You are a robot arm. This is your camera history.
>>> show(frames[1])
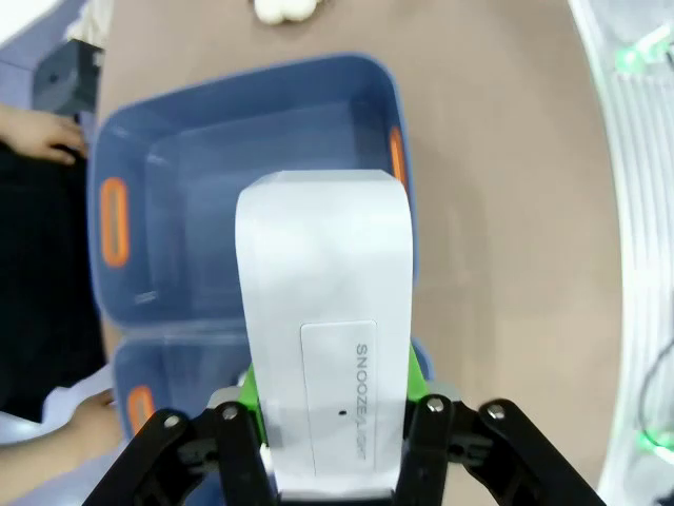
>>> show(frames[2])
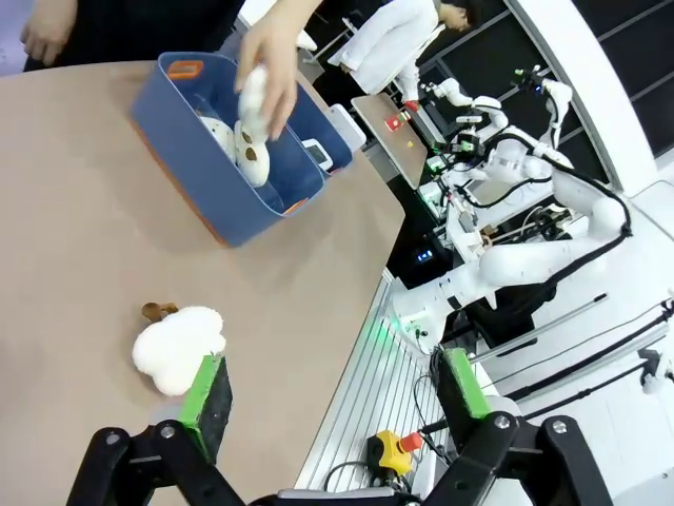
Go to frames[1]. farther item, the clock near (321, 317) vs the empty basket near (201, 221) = The empty basket
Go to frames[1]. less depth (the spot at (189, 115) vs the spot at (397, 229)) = The spot at (397, 229)
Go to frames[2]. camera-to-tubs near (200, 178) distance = 439mm
